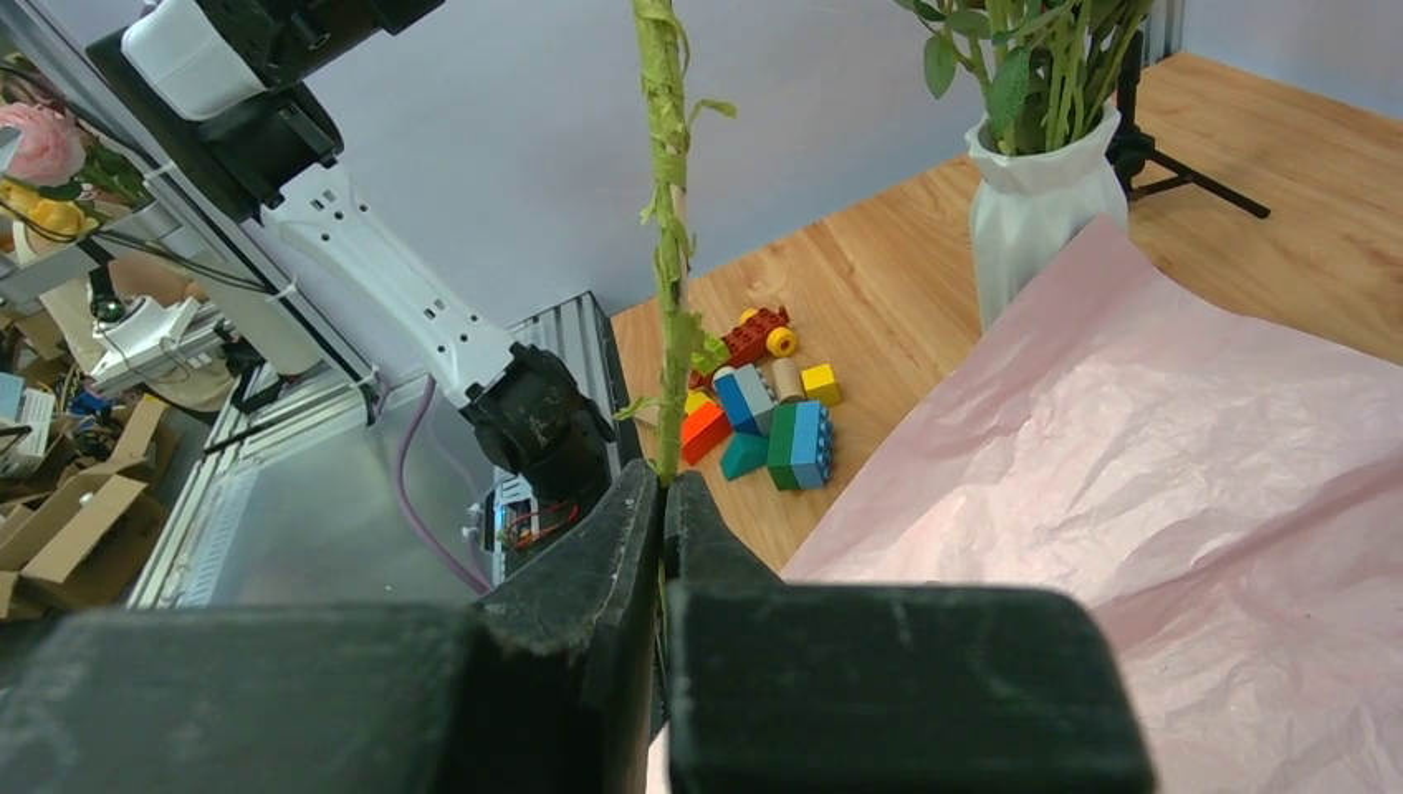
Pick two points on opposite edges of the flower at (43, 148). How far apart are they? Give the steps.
Physical size ≈ 6.8 cm
Edges: (43, 108), (43, 186)
Size in pixels = 186 − 108 = 78 px
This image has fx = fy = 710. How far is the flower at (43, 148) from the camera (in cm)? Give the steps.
Distance from the camera = focal length × physical size / size in pixels = 710 × 6.8 / 78 = 61.9 cm
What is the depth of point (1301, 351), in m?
0.34
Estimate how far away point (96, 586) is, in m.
2.19
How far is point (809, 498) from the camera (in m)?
0.55
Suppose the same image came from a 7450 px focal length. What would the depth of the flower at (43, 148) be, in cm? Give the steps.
Distance from the camera = focal length × physical size / size in pixels = 7450 × 6.8 / 78 = 649.5 cm
